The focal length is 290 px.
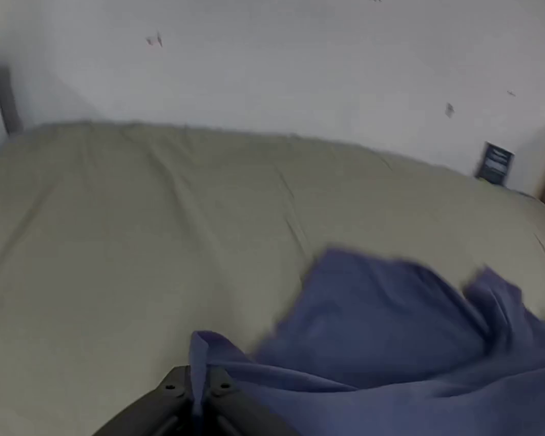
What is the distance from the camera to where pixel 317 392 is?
0.723ft

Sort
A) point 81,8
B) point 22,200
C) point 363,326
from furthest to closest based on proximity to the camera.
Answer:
1. point 81,8
2. point 22,200
3. point 363,326

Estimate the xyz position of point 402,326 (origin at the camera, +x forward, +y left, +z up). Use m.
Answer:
(0.299, -0.153, -0.115)

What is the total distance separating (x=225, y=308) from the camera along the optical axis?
28.3 cm

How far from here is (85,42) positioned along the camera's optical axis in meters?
0.723

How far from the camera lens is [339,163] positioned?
67.7 centimetres

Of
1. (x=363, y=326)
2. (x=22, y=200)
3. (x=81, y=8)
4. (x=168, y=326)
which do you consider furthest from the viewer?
(x=81, y=8)

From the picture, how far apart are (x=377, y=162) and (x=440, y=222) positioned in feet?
0.835

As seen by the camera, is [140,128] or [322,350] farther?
[140,128]

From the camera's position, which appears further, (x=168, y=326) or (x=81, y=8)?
(x=81, y=8)

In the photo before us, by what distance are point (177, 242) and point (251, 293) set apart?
11.6 centimetres

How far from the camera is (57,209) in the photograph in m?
0.352

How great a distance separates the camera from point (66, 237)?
31.1 centimetres

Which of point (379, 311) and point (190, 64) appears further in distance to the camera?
point (190, 64)

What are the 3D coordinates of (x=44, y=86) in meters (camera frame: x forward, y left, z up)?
(0.783, 0.805, 0.529)

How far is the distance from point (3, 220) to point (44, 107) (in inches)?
32.30

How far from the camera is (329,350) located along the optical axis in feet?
0.846

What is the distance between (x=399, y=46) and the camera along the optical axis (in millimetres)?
785

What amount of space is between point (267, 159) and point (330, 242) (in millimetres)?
273

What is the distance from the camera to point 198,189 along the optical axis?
0.461 m

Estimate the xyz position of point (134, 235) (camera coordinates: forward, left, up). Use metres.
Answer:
(0.342, 0.176, -0.022)

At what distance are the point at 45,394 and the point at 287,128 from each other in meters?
0.926

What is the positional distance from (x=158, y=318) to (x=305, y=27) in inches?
34.11
